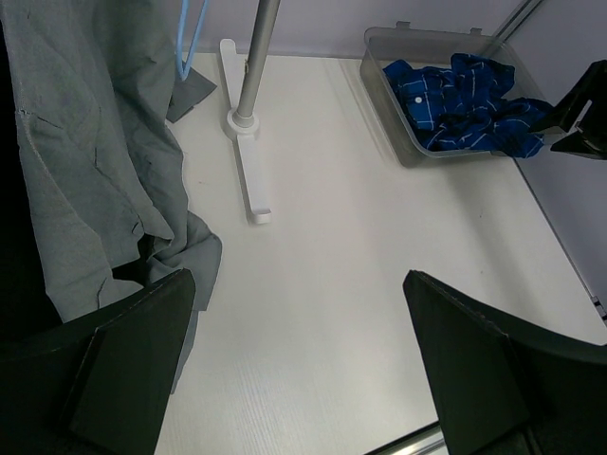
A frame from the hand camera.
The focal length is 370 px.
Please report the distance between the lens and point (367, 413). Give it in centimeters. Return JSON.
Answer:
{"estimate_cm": 49.9}
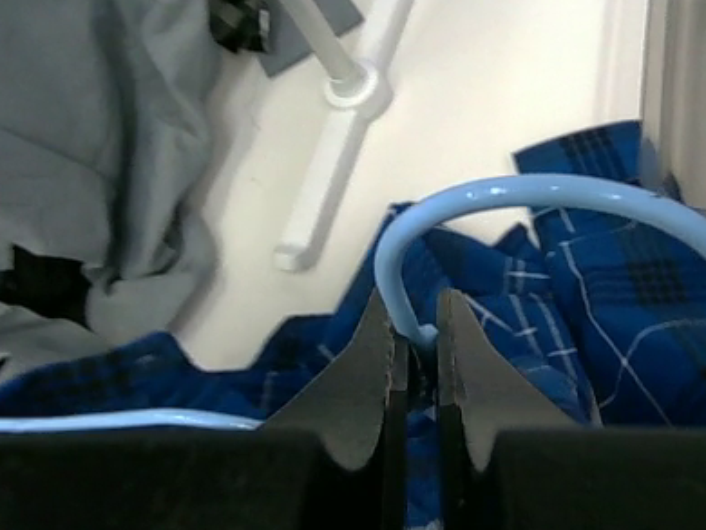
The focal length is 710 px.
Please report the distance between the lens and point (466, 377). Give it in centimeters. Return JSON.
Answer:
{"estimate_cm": 9.8}
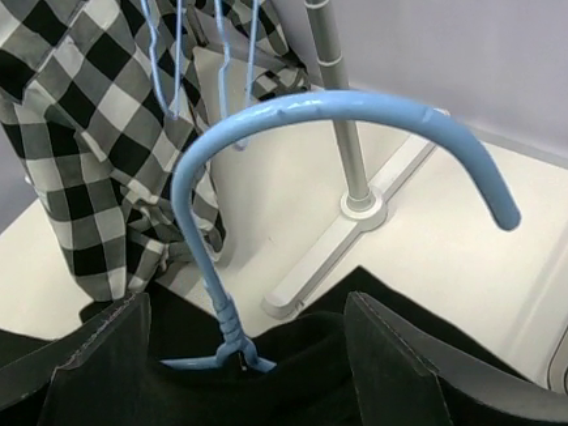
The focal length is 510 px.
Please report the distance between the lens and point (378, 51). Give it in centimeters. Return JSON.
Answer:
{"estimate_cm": 74.7}
